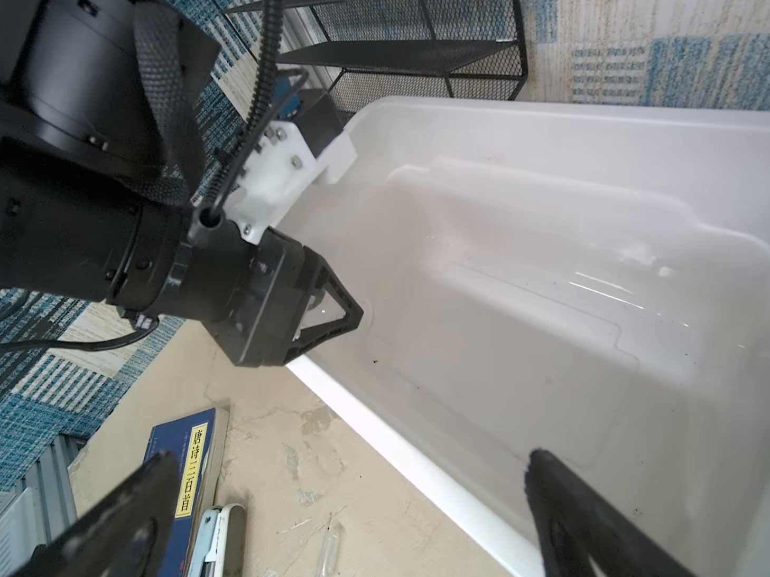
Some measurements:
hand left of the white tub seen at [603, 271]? Yes
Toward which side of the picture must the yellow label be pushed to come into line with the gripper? Right
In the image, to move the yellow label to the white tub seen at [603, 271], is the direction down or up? Up
